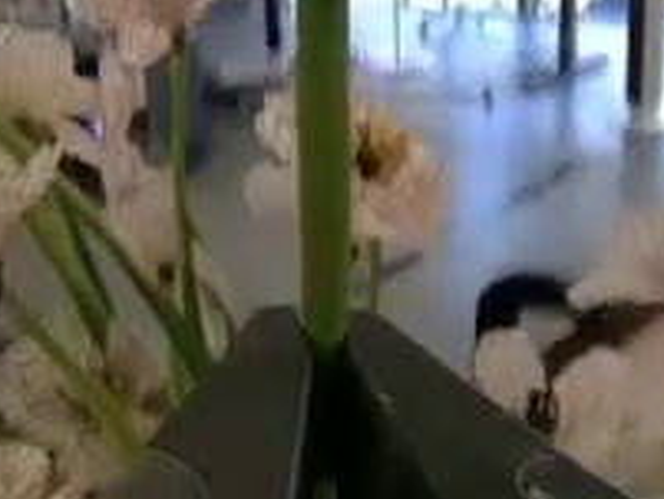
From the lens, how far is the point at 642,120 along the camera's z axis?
13.939 feet

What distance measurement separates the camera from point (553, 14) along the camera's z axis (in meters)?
4.58

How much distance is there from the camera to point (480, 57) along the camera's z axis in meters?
4.84

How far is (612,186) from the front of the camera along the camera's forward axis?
11.740ft

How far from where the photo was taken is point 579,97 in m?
4.58
